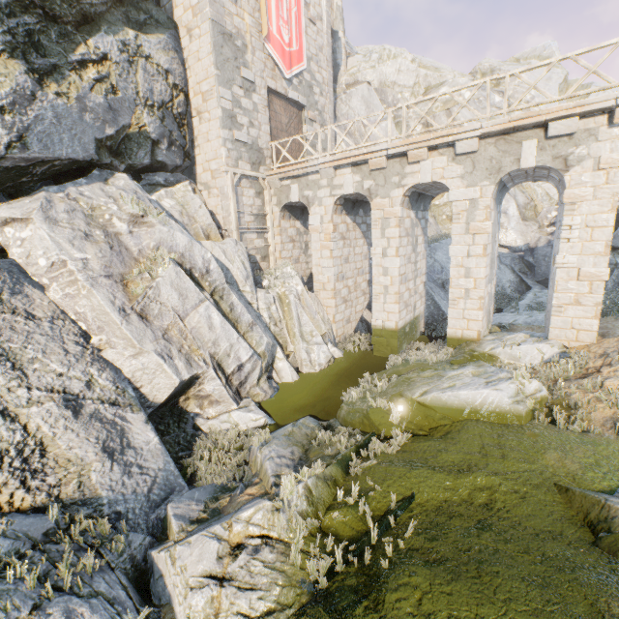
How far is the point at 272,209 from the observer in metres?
15.2

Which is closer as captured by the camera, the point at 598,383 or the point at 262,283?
the point at 598,383

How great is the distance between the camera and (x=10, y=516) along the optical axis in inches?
191

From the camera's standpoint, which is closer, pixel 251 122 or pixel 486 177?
pixel 486 177

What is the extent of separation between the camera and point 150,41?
11.3m

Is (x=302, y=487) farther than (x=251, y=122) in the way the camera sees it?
No

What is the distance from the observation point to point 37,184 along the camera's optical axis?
883 centimetres

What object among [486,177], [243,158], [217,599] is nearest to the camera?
[217,599]

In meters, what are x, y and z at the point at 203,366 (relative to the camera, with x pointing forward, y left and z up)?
(9.09, 3.11, -1.66)

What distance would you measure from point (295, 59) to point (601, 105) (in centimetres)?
1360

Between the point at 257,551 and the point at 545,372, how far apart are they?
27.4 feet

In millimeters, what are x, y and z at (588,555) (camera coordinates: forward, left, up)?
(3908, -3523, -3108)

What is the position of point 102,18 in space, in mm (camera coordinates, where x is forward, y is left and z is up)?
(9961, 6677, 9354)

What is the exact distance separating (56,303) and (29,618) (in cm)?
618

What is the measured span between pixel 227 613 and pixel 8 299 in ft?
24.7

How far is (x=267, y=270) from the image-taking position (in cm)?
1455

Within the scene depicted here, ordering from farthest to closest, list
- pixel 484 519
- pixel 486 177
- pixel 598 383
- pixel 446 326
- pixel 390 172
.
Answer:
pixel 446 326, pixel 390 172, pixel 486 177, pixel 598 383, pixel 484 519

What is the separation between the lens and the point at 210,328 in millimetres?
9422

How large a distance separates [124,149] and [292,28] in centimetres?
1114

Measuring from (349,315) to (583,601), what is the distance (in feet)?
41.4

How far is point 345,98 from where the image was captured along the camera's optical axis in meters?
22.7

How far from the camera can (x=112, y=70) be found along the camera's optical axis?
9.77 metres

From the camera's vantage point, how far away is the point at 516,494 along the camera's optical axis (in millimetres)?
5047
